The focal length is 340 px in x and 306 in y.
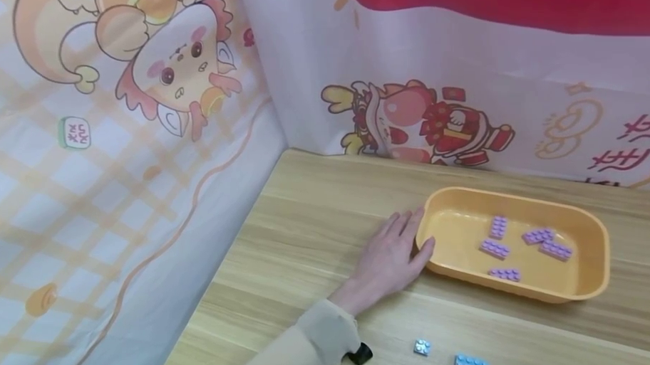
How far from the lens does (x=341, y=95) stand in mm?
673

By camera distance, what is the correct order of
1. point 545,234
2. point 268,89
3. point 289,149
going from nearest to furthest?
point 545,234 → point 268,89 → point 289,149

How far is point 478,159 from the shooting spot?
69.1 centimetres

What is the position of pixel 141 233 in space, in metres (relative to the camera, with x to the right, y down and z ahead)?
(-0.284, 0.088, 0.505)

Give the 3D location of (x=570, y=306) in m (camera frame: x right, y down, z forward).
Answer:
(0.350, 0.199, 0.501)

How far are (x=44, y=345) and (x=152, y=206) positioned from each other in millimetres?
243

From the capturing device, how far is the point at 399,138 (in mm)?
683

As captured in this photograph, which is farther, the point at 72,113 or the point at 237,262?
the point at 237,262

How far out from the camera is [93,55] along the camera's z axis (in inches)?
14.69

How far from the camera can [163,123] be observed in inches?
19.13

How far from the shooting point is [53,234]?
1.251ft

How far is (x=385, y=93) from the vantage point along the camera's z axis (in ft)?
1.946

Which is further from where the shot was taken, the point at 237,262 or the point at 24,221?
the point at 237,262

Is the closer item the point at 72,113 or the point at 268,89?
the point at 72,113

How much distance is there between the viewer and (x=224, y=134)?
2.019 feet

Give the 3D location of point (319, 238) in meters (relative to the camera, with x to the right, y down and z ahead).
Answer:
(-0.010, 0.115, 0.624)

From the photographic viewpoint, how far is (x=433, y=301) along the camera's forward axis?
526 millimetres

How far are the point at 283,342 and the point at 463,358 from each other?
0.254 meters

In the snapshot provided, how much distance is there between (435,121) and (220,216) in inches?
17.91

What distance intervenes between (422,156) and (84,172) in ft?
1.900

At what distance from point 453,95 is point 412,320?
40.5 cm

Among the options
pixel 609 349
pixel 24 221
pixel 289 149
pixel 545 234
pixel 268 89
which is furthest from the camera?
pixel 289 149

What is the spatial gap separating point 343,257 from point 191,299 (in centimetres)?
33.8
